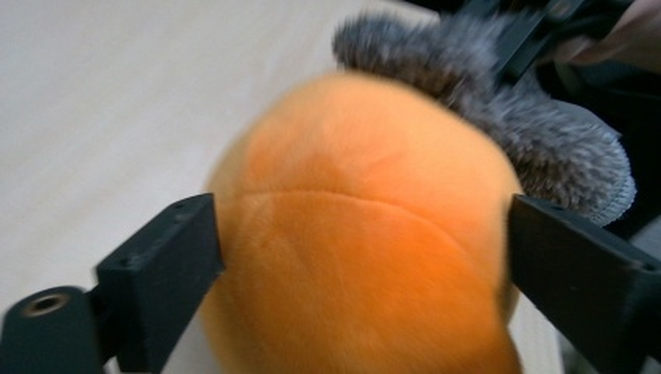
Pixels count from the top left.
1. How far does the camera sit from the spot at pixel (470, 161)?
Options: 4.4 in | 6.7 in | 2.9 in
4.4 in
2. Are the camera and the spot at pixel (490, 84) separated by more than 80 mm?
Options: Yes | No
Yes
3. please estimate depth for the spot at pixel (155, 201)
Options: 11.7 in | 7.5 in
7.5 in
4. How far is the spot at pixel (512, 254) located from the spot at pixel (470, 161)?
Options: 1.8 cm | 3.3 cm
3.3 cm
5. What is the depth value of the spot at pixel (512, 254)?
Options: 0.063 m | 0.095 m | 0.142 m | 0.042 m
0.095 m
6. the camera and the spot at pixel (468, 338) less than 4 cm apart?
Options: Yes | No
No
